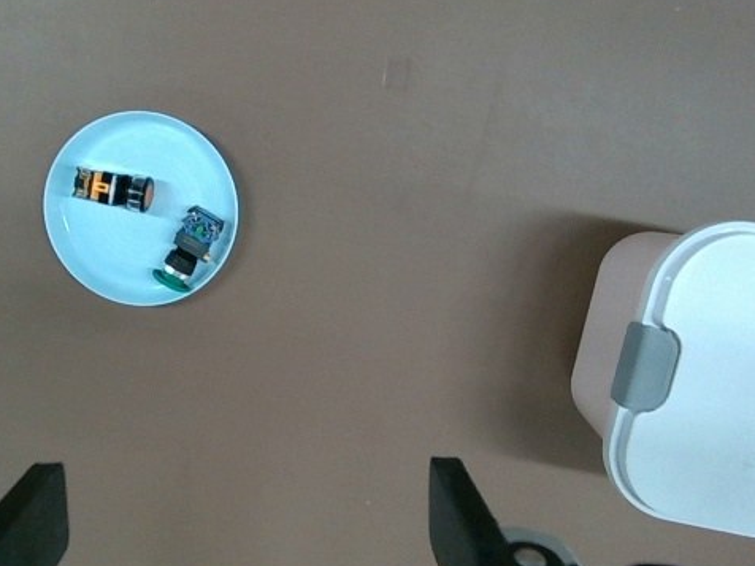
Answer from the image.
For the TCP to aim directly at the orange switch located at column 113, row 187, the required in-plane correction is 0.153 m to the left and 0.075 m up.
The gripper's remaining advance to be level with the white lidded box located at column 714, row 376 is 0.281 m.
To bring the tool in line with the white lidded box located at column 714, row 376, nudge it right.
The orange switch located at column 113, row 187 is at a depth of 0.563 m.
